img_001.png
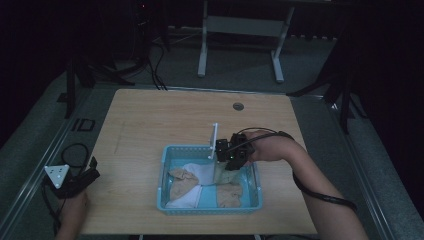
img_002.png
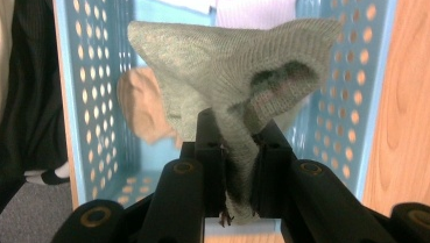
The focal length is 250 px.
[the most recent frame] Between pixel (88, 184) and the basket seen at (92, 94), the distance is 66 millimeters.
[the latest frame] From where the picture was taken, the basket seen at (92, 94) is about 185 millimeters away.
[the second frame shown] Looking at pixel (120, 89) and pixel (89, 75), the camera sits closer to pixel (89, 75).
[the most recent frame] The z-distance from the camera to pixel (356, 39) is 192 millimeters.
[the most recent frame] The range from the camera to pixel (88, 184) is 182 millimeters.
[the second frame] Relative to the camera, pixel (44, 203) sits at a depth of 914 millimeters.
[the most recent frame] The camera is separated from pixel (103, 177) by 208 millimeters.
